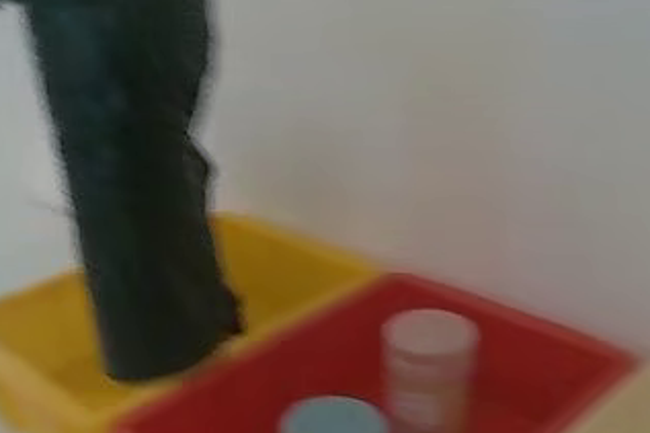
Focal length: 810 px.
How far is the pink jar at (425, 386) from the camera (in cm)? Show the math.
Physical size: about 4.7 cm
Opposite edges: (386, 386), (470, 386)
Apparent size = 470 - 386 = 84 px
Depth = focal length * physical size / apparent size = 810 * 4.7 / 84 = 45.3 cm
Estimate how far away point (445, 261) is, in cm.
55.3
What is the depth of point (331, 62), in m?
0.56
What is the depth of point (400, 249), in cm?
57.6
